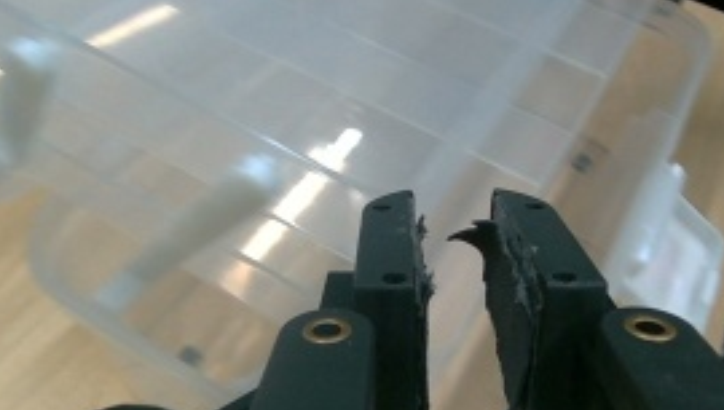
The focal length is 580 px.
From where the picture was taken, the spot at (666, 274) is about 9.6 inches away.
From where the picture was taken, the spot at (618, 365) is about 2.6 inches away.
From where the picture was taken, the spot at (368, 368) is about 2.7 inches away.
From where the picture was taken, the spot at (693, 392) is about 2.3 inches away.
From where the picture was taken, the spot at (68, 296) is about 7.8 inches away.
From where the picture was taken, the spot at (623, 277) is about 8.4 inches away.
